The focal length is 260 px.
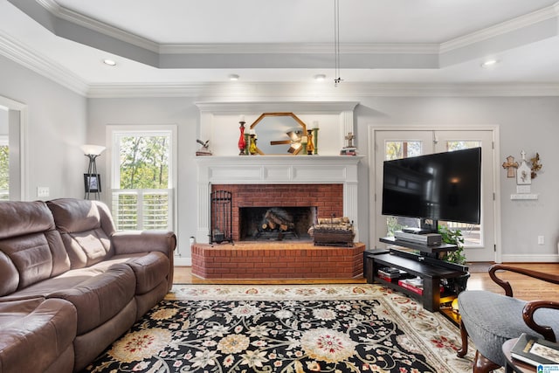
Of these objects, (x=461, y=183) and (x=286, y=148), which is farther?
(x=286, y=148)

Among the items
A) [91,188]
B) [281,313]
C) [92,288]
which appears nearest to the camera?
[92,288]

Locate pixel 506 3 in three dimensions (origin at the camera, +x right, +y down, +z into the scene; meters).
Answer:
(2.17, -1.75, 2.51)

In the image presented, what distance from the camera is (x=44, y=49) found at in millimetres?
2811

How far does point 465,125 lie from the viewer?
3.83 meters

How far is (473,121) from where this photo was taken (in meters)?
3.84

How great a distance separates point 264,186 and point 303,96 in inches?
56.1

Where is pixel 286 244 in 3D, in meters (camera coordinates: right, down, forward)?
(0.09, 0.77, 3.52)

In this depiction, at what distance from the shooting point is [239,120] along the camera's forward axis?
12.3ft

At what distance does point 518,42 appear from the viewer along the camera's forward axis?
110 inches

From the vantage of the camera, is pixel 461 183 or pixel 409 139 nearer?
pixel 461 183

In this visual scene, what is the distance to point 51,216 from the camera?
7.34 feet

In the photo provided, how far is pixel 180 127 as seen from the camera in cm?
385

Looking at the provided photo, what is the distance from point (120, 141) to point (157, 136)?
56cm

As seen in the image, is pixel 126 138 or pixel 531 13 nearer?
pixel 531 13

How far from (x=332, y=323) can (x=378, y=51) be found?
3103mm

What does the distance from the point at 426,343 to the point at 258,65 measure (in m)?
3.24

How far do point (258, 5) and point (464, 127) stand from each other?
329 cm

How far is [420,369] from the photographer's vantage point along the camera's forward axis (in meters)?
1.62

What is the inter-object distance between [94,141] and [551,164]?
6.66m

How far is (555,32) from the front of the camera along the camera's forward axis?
103 inches

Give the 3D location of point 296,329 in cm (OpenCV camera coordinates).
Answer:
(13, 113, 206)

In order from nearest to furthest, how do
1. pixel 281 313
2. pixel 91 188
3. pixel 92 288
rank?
pixel 92 288
pixel 281 313
pixel 91 188
